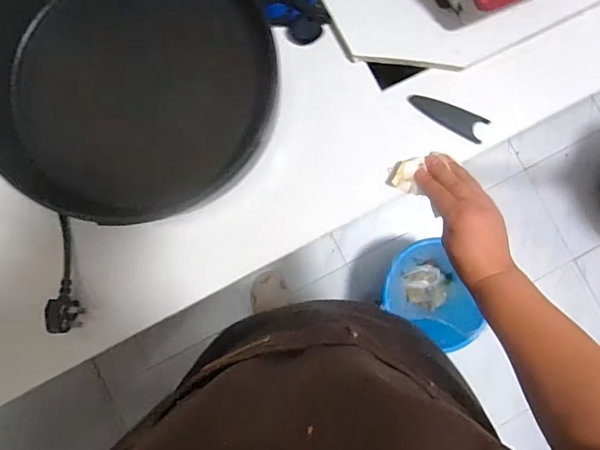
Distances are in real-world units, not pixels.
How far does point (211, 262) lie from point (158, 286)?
0.209 feet

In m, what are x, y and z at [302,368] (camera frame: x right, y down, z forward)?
(0.005, 0.109, 0.367)

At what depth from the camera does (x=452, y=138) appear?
1.751 ft

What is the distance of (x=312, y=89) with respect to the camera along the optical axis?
55.4 cm

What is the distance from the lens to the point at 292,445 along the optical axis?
0.293 metres

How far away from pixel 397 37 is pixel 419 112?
0.306 ft

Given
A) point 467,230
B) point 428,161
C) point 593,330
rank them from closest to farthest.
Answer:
point 467,230 < point 428,161 < point 593,330

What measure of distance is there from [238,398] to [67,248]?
323mm

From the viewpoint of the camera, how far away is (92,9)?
1.730 ft

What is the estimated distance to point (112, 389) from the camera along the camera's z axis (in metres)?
1.260

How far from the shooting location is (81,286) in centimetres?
56.3

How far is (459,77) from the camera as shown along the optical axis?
532 millimetres

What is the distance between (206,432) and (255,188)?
30.0 cm

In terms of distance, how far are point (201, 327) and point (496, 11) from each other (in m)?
1.100

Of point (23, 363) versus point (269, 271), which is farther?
point (269, 271)

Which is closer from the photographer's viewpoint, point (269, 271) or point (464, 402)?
point (464, 402)

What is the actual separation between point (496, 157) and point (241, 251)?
3.380 feet

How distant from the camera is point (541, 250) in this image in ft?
4.383

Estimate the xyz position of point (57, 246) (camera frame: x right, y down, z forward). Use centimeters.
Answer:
(-26.2, 2.1, 56.8)

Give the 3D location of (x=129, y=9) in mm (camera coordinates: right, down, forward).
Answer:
(-180, -235, 526)

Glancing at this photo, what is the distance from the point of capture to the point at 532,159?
1321 mm

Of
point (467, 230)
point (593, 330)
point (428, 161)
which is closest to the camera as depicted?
point (467, 230)
